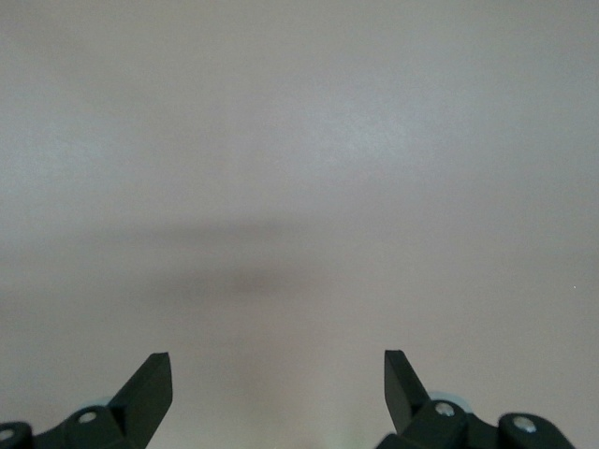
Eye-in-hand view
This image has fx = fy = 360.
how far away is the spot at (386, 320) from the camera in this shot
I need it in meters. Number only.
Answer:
0.625
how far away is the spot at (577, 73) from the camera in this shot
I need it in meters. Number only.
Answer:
0.554
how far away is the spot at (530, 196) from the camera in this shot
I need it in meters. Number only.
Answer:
0.585
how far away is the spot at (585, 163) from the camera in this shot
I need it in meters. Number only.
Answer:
0.574
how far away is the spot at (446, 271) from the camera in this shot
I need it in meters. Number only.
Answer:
0.609
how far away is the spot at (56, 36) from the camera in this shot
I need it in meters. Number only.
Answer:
0.564
